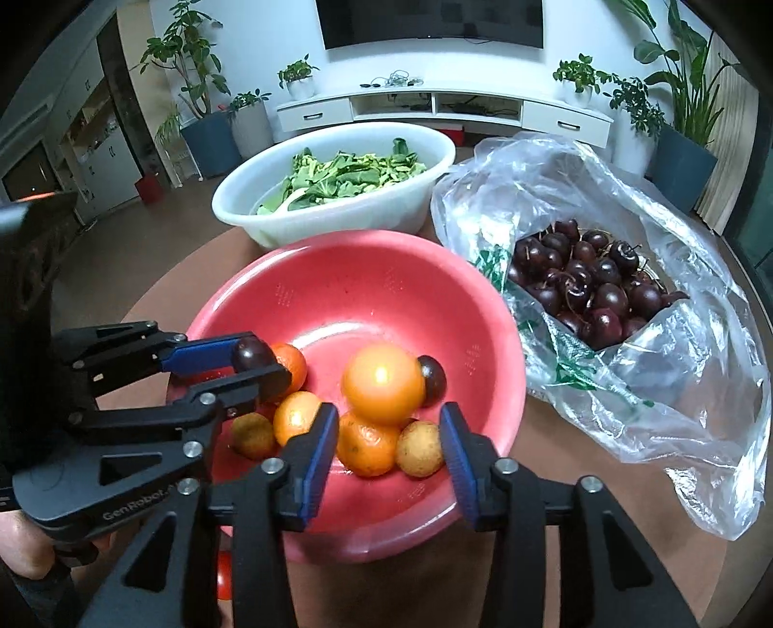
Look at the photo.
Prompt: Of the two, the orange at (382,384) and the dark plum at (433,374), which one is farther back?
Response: dark plum

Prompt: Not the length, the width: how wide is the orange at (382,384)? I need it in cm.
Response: 3.5

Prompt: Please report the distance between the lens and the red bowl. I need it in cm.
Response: 19.8

